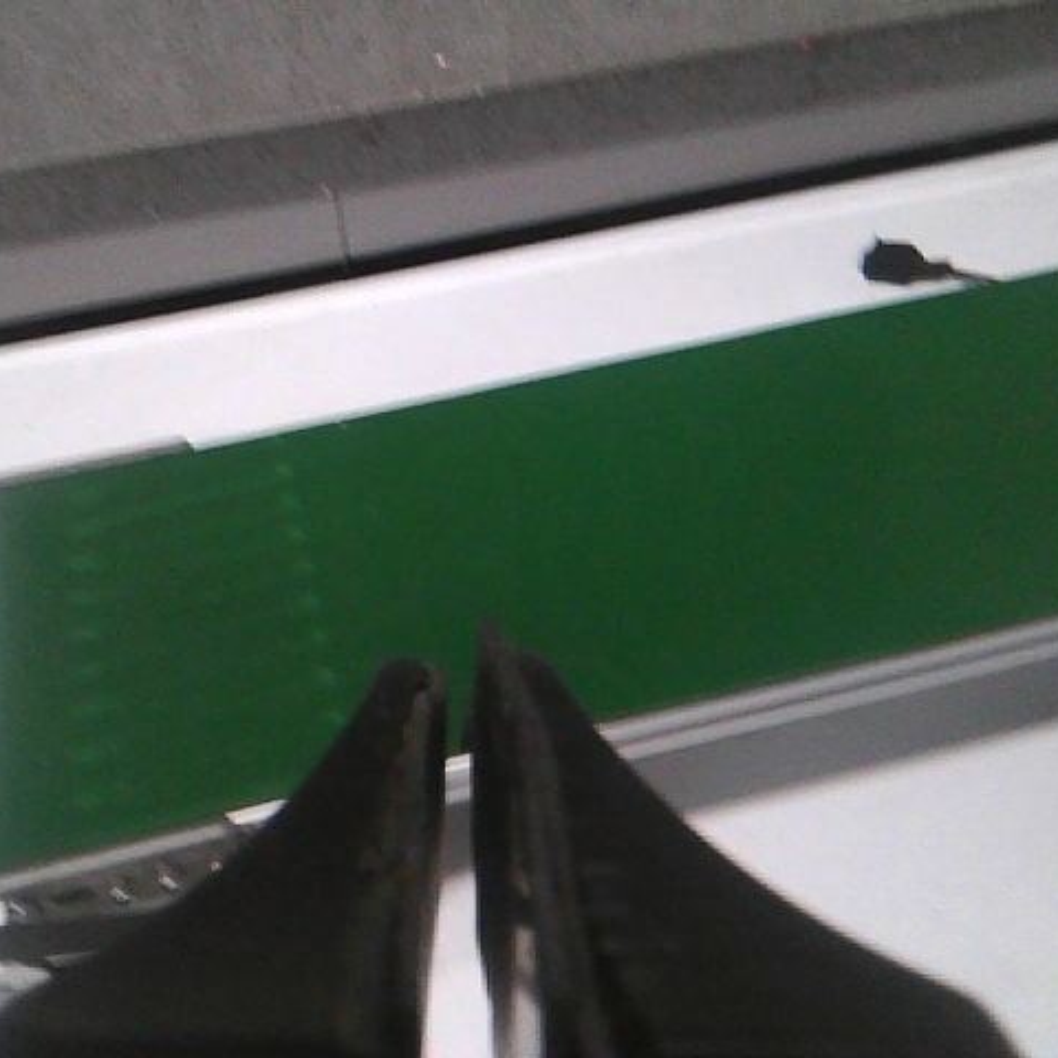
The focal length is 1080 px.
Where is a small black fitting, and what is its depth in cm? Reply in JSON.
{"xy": [893, 265], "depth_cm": 55.6}
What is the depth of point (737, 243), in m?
0.59
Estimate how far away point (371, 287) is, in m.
0.58
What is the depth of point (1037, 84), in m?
0.61
